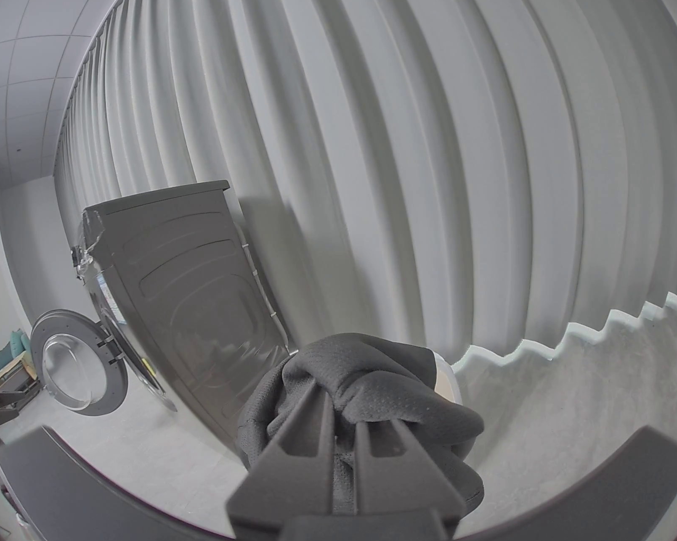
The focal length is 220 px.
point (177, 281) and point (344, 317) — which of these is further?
point (344, 317)

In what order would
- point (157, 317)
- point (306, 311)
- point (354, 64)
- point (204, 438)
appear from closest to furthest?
1. point (157, 317)
2. point (354, 64)
3. point (204, 438)
4. point (306, 311)

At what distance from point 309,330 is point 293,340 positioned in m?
0.083

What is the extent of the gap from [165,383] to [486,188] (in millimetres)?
937

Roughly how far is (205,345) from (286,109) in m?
0.722

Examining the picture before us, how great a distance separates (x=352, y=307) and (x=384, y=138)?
0.589 metres

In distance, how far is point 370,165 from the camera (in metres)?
0.559

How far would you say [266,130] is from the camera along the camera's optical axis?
2.075ft

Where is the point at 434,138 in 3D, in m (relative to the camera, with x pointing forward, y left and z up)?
(0.478, -0.250, 0.339)

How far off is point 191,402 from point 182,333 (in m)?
0.169

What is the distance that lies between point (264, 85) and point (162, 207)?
487 millimetres

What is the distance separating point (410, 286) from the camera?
2.329 ft

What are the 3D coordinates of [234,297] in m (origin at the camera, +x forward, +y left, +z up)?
(0.593, 0.298, -0.081)

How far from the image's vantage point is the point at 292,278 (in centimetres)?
83.8

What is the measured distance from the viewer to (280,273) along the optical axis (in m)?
0.813

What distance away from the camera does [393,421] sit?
6.5cm

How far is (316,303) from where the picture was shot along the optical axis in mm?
839

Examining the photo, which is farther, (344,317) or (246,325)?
(344,317)

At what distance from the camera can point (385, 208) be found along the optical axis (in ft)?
1.985

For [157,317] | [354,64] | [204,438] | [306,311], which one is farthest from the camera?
[306,311]

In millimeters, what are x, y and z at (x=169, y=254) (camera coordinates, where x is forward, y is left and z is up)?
(426, 388, 32)

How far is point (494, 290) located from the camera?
0.609 m

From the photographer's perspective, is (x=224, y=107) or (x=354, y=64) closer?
(x=354, y=64)
